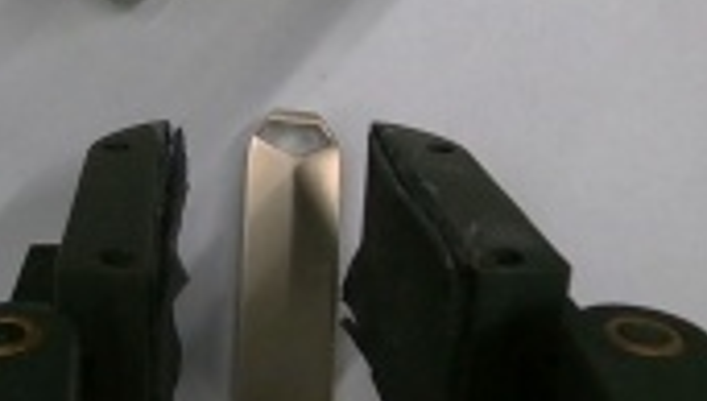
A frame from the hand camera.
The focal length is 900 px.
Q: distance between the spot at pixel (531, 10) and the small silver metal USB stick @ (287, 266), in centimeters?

Just about 5.7 cm.

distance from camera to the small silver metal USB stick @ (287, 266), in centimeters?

10.0 cm.

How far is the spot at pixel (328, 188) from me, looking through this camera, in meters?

The depth is 0.103 m.

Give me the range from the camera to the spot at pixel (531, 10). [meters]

0.132 m or so.

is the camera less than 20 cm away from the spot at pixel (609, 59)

yep

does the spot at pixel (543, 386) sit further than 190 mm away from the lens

nope

